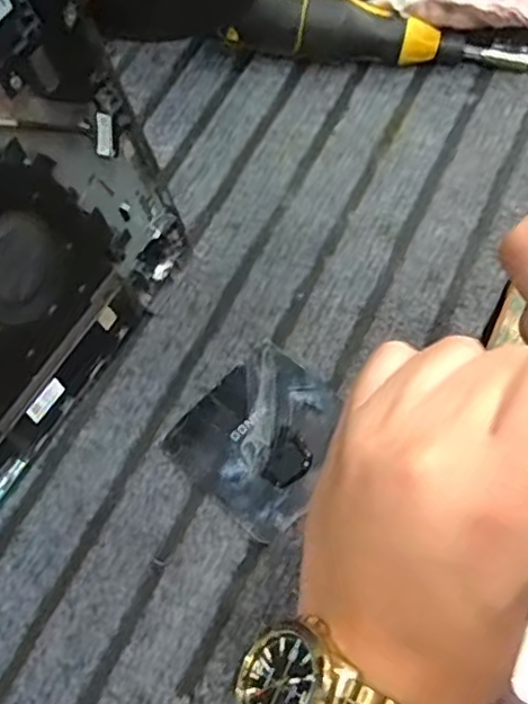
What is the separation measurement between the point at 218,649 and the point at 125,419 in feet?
0.391

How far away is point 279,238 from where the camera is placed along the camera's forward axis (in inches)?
15.33

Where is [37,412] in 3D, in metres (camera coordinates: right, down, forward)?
(-0.101, 0.028, 0.304)

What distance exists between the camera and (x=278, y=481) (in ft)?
1.026

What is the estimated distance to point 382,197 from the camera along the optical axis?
0.400 metres

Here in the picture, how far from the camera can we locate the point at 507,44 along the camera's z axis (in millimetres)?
440

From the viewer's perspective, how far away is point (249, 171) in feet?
1.354

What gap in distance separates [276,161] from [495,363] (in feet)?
0.818

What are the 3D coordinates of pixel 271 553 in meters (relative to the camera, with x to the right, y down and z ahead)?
(0.003, 0.091, 0.297)

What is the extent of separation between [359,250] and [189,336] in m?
0.104

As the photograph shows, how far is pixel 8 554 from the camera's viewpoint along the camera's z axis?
300mm

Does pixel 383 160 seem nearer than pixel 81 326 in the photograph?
No

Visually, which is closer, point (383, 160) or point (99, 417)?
point (99, 417)

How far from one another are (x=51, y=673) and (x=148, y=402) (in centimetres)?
13.1

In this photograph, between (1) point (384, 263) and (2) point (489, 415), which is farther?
(1) point (384, 263)

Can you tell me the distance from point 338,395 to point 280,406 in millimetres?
28

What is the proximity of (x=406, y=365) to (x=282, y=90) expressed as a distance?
27.5cm

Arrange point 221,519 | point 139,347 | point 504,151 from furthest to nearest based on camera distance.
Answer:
point 504,151
point 139,347
point 221,519

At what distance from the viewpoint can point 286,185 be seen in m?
0.408

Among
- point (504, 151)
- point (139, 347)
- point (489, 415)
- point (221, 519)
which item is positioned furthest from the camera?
point (504, 151)

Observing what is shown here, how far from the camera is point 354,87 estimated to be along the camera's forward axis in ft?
1.461

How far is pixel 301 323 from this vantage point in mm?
358

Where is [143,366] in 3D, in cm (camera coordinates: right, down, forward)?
(-6.1, 0.9, 34.9)
